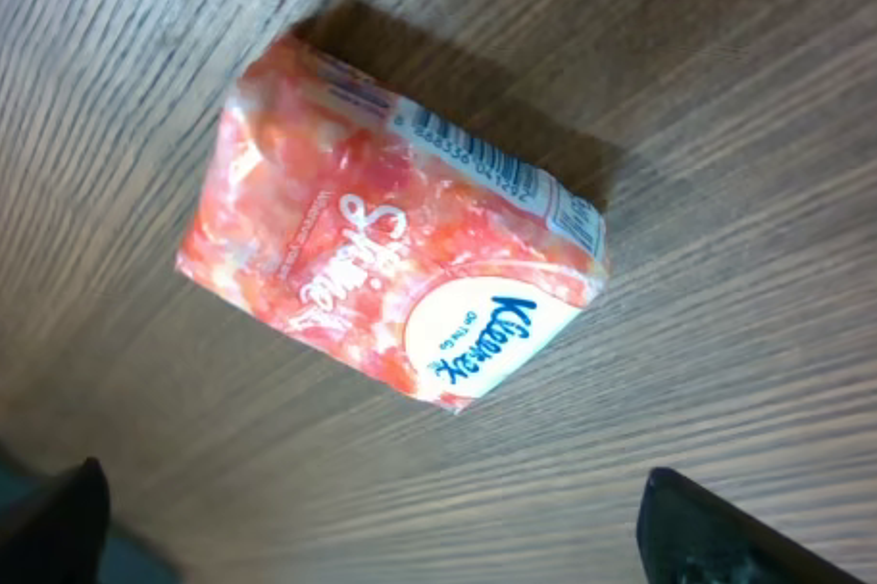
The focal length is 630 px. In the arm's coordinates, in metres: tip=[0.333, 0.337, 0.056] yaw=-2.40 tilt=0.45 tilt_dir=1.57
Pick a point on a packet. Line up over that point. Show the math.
Packet: at (402, 246)
Going straight down, the gripper lands at: (438, 308)
Offset right in the picture ≈ -0.008 m
Offset up in the picture ≈ 0.013 m
Picture right, in the arm's axes = (cos(yaw), sin(yaw)) = (cos(-2.40), sin(-2.40)) = (-0.737, -0.675)
Picture up, in the arm's axes = (-sin(yaw), cos(yaw)) = (0.675, -0.737)
Move = offset right × picture right + offset up × picture up = -0.008 × (-0.737, -0.675) + 0.013 × (0.675, -0.737) = (0.015, -0.004) m
Target = tip + move = (0.333, 0.337) + (0.015, -0.004) = (0.348, 0.333) m
Distance to move = √(0.015² + (-0.004)²) = 0.016 m
Lined up before the move (within 0.02 m)? 0.016 < 0.02, so yes
